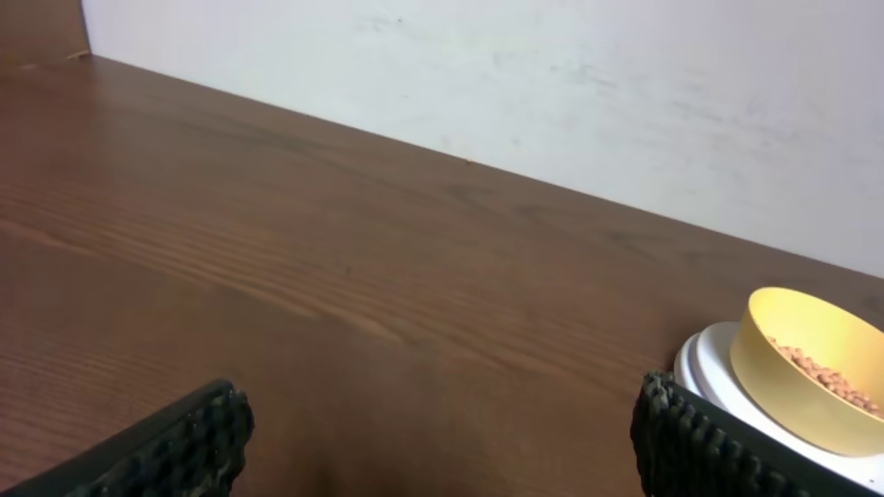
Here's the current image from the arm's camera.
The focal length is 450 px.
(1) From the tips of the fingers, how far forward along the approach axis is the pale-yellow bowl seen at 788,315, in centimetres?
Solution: Around 21 centimetres.
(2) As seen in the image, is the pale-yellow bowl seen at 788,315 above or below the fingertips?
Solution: Above.
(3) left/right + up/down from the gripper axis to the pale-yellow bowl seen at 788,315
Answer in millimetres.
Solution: Right by 260 millimetres and down by 121 millimetres.
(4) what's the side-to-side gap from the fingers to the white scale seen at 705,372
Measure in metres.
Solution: Right by 0.18 metres.
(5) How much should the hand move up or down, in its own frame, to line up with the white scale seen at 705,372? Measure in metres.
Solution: Down by 0.14 metres.
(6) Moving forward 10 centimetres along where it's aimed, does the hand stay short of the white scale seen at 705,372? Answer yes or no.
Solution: Yes.
